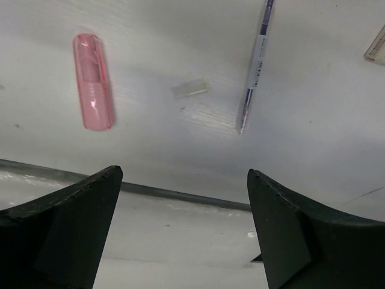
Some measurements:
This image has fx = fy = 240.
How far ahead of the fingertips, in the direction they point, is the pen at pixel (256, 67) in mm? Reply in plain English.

Looks like 114 mm.

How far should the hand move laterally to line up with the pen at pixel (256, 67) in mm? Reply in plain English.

Around 64 mm right.

